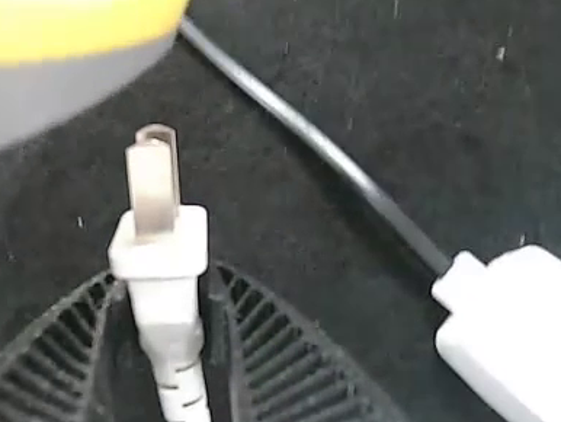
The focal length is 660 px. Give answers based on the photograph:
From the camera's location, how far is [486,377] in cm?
14.0

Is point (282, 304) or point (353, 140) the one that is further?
point (353, 140)

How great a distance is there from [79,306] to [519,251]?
0.103 metres

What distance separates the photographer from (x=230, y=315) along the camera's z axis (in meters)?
0.112

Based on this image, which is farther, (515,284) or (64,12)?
(515,284)

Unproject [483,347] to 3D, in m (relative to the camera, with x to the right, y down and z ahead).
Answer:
(0.040, 0.027, 0.138)

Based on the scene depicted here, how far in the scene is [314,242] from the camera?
15.7cm

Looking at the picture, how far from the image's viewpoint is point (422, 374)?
152mm

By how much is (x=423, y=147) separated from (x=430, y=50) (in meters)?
0.026

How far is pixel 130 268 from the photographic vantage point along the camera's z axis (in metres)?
0.108

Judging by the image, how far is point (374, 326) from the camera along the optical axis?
0.504 ft

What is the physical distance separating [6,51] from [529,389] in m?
0.116

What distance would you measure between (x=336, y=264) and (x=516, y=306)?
0.039 m

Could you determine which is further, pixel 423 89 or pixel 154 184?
pixel 423 89

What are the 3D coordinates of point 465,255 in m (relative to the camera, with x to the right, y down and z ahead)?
(0.040, 0.010, 0.149)

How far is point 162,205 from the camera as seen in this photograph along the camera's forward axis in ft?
0.355

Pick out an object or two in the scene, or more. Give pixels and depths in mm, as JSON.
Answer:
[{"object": "plug", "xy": [154, 242], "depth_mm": 110}, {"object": "socket", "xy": [557, 364], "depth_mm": 135}]

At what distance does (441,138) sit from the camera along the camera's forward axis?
16.5 centimetres
